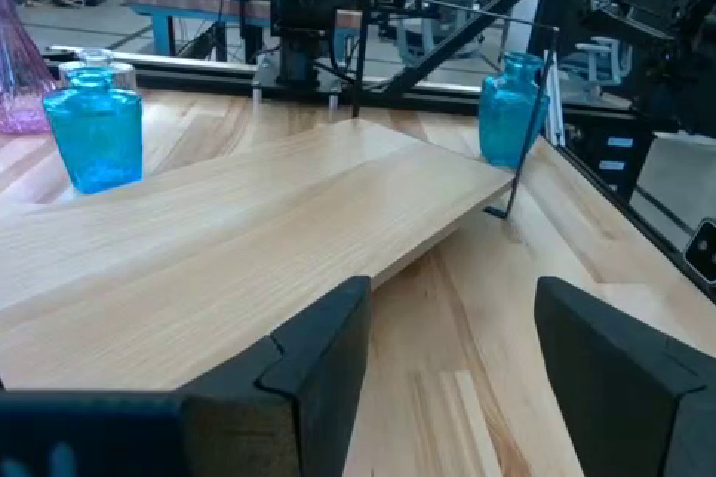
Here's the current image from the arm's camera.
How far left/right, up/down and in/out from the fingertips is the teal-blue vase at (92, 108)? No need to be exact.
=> left 10 inches, up 0 inches and forward 11 inches
